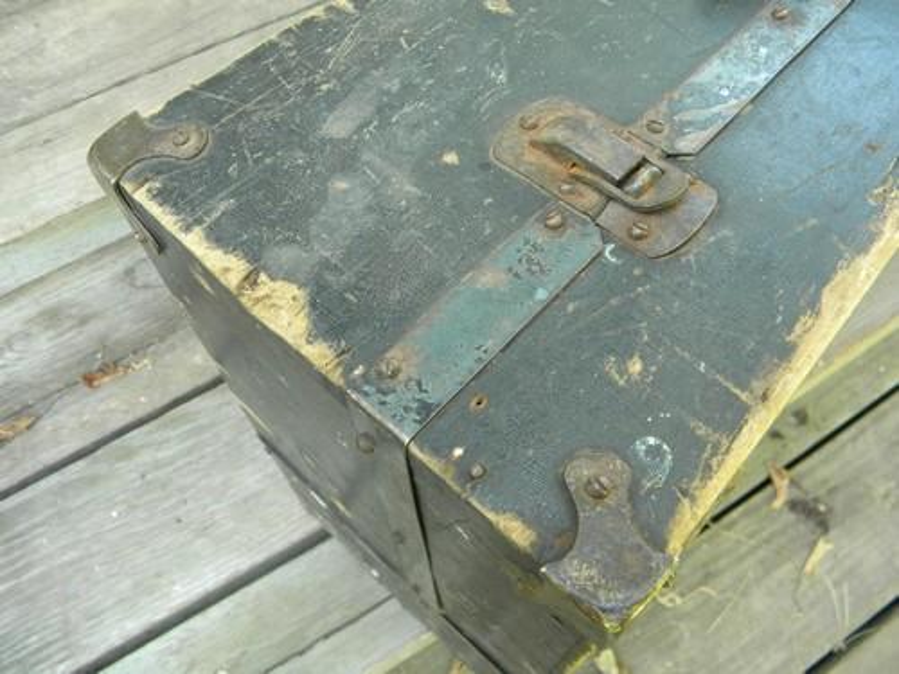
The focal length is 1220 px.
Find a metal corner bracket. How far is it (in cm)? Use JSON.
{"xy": [592, 549], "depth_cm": 36.8}
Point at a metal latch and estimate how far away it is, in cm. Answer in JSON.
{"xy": [606, 175], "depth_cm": 42.2}
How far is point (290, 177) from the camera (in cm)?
43.9
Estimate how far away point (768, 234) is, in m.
0.422
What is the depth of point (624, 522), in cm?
37.1
